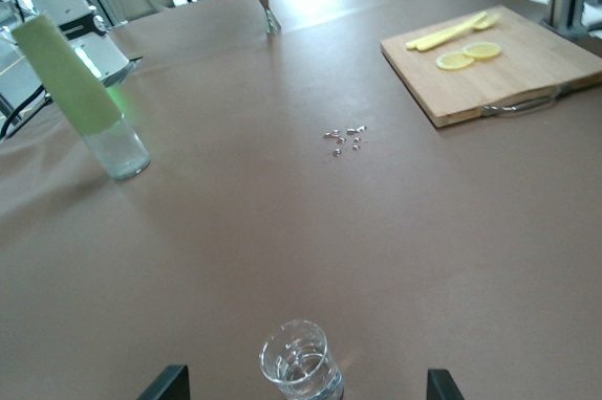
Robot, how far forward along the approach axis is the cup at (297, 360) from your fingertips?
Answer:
The axial distance from the jaws to the cup at (297, 360) is 16.1 centimeters.
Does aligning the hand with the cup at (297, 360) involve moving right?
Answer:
no
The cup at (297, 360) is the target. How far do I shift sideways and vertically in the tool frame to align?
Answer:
In the gripper frame, pointing the fingers straight at the cup at (297, 360) calls for a shift of 2.1 centimeters to the left and 6.7 centimeters down.
